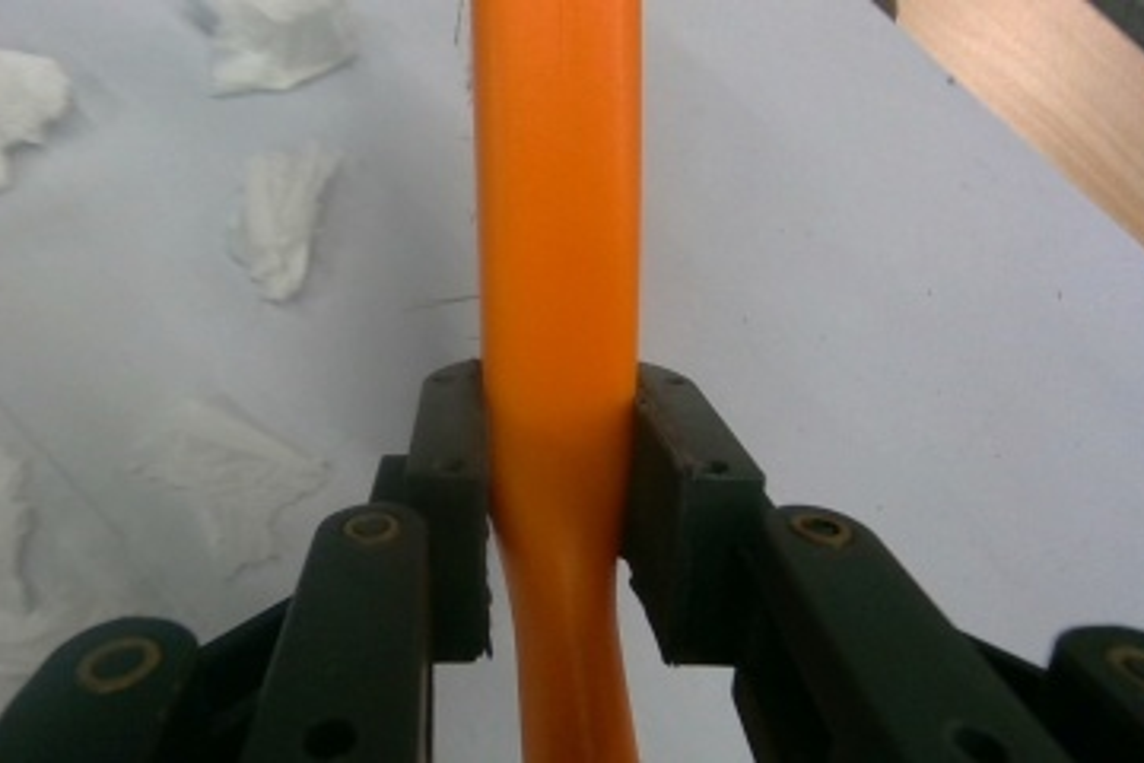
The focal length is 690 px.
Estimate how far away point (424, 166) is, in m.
0.211
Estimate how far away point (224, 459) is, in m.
0.187
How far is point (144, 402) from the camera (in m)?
0.188
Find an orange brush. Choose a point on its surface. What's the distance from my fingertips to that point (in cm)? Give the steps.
Where the fingertips would meet: at (545, 421), depth ≈ 11.2 cm
Orange brush: at (557, 240), depth ≈ 8.6 cm
Ahead = object depth − fingertip depth = 8.6 − 11.2 = -2.6 cm
Right of the fingertips ≈ -0.1 cm
Down from the fingertips ≈ -2.4 cm
Straight-line distance = √(ahead² + right² + down²) = √((-2.6)² + (-0.1)² + (-2.4)²) = 3.5 cm
